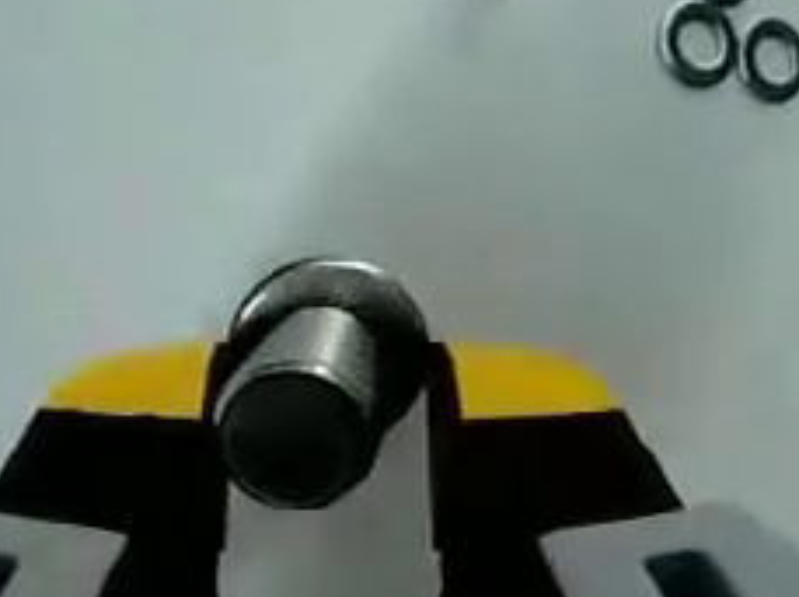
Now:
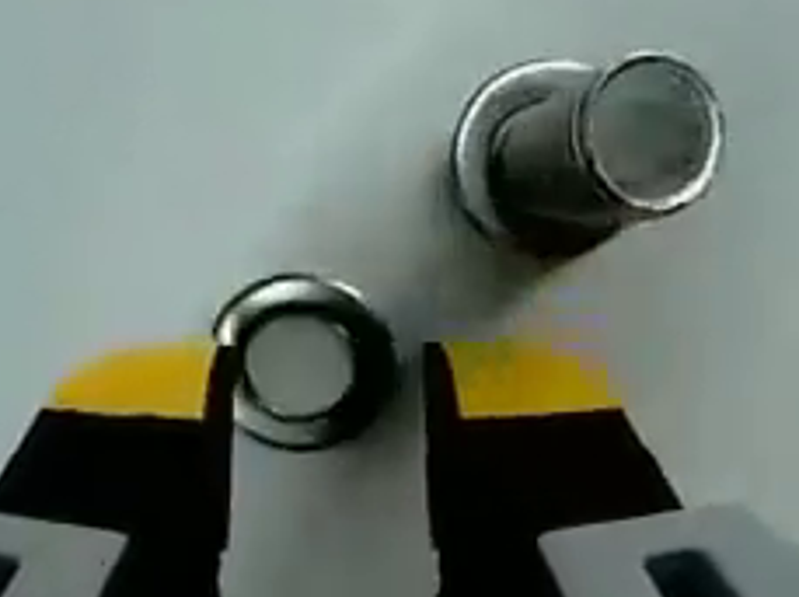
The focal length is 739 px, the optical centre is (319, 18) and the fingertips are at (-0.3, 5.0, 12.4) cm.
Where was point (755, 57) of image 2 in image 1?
[601, 177]
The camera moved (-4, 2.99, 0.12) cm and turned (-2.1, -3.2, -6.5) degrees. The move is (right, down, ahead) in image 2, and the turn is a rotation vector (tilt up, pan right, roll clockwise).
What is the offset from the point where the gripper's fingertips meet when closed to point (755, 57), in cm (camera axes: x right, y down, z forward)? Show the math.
In image 1: (601, 177)
Lens distortion: too large to triangulate
Depth by eye ≈ 13.9 cm
Right of the camera ≈ 9.4 cm
Down from the camera ≈ 0.8 cm
From the fingertips = (right, down, depth) − fingertips = (9.4, 0.8, 13.9) − (-0.3, 5.0, 12.4) = (9.7, -4.2, 1.5) cm
Between the fingers? no
